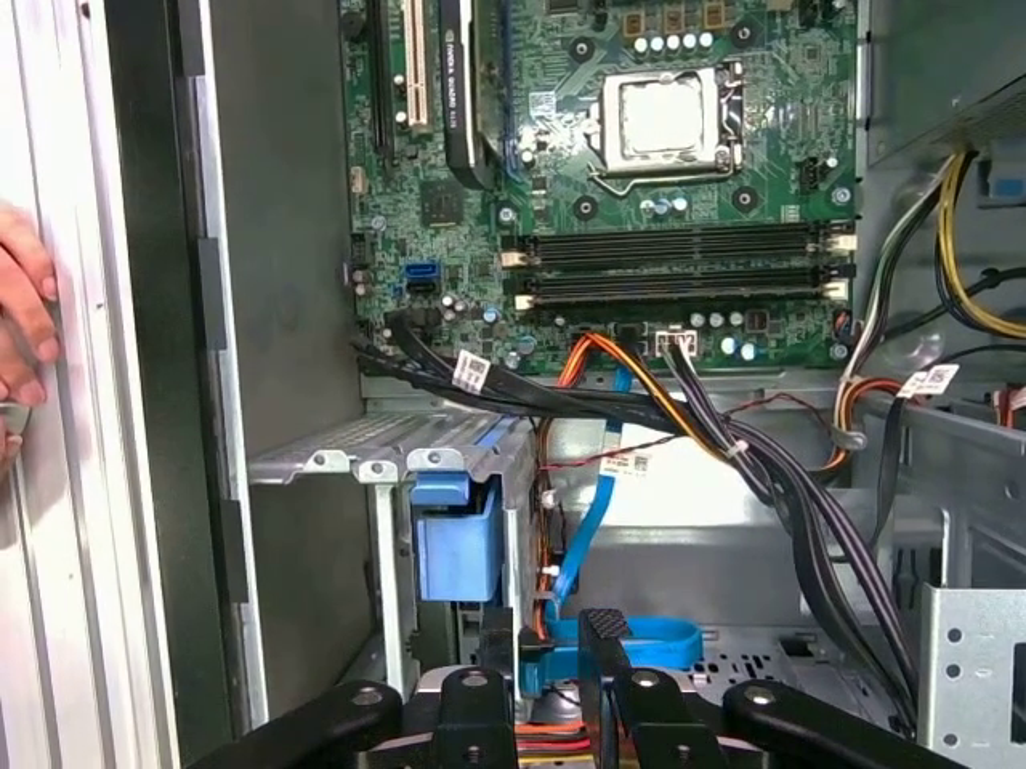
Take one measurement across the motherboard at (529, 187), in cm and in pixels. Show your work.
Actual size ≈ 24.5 cm
Edge pixels: (350, 187), (855, 187)
Size in the image = 855 - 350 = 505 px
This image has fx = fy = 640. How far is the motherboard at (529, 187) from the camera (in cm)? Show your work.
Depth = focal length · actual size / size in the image = 640 · 24.5 / 505 = 31.0 cm
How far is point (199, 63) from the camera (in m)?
0.176
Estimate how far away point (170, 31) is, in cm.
17.0
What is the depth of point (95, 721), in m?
0.405
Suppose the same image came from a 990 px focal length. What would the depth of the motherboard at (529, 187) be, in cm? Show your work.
Depth = focal length · actual size / size in the image = 990 · 24.5 / 505 = 48.0 cm
